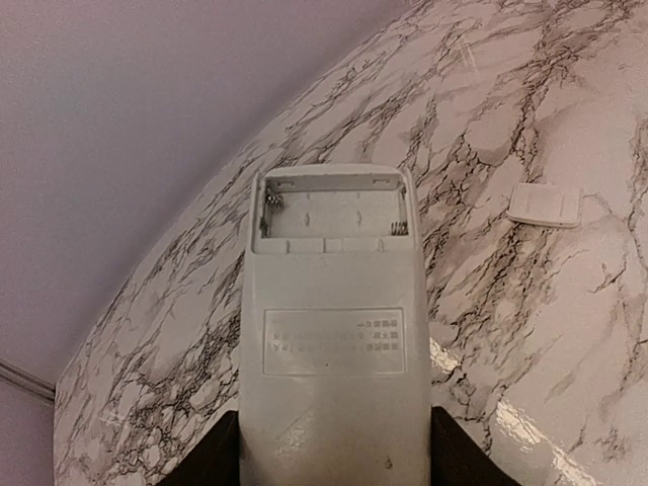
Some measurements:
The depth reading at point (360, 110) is 38.3 centimeters.
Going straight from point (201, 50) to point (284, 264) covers 50.6 centimeters.
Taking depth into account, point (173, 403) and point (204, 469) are 25.6 centimeters apart.
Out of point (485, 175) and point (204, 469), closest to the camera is point (204, 469).
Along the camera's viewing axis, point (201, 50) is 44.5 centimeters out.
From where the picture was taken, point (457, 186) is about 24.1 centimeters away.
